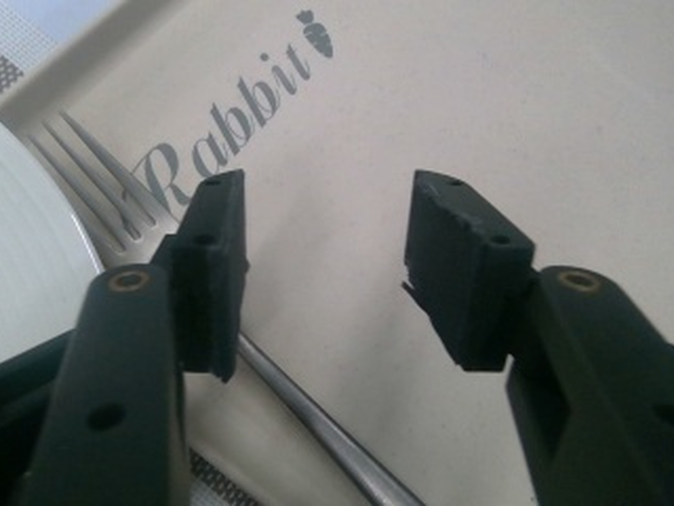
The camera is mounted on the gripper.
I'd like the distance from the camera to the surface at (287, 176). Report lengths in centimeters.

I'd estimate 14.8 centimeters.

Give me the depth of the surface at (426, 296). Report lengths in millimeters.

Roughly 104 millimeters.

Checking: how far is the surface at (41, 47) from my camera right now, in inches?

Approximately 5.6 inches.

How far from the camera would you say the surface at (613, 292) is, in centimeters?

It's 7.8 centimeters away.

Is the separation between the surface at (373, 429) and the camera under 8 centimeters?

No

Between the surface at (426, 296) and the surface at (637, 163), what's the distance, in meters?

It's about 0.124 meters.

